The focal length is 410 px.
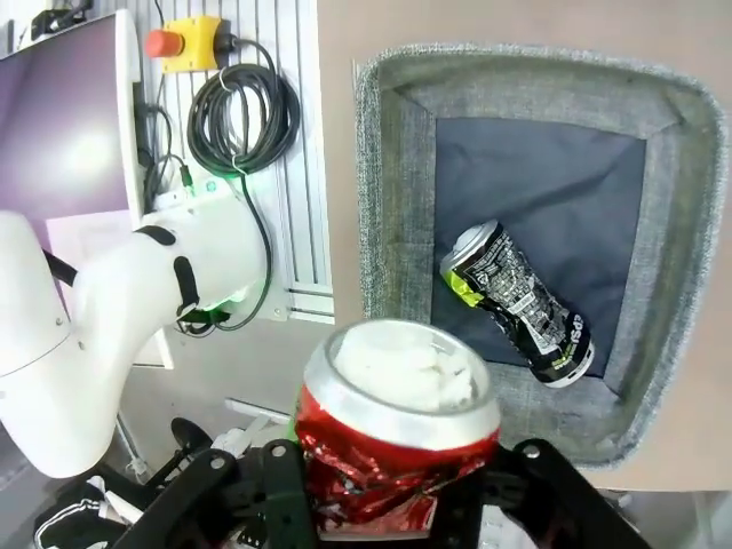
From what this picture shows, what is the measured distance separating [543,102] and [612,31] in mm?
84

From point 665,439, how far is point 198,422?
87.35 inches

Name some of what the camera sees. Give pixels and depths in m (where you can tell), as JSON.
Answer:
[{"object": "black can", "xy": [520, 303], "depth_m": 0.275}, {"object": "red can", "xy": [395, 429], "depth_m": 0.088}, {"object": "basket", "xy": [389, 206]}]

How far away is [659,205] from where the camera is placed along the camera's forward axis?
24.2cm

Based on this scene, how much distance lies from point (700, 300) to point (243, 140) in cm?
50.7

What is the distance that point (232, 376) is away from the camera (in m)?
1.783

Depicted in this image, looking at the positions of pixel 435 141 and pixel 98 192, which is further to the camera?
pixel 98 192

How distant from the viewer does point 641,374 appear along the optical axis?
0.868 ft

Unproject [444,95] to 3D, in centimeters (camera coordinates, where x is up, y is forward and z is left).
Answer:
(13.4, 27.0, -5.6)

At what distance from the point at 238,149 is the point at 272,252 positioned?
0.147 metres

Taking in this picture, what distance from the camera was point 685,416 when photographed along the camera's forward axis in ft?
0.983

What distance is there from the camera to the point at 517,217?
11.58 inches

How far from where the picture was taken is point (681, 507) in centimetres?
125.6

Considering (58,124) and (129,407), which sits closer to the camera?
(58,124)

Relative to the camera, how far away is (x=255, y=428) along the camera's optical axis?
5.411ft

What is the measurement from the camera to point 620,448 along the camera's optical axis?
0.261m

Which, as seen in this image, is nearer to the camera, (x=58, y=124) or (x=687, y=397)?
(x=687, y=397)

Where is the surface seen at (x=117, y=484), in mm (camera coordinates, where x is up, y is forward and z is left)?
(-871, 1382, 1075)
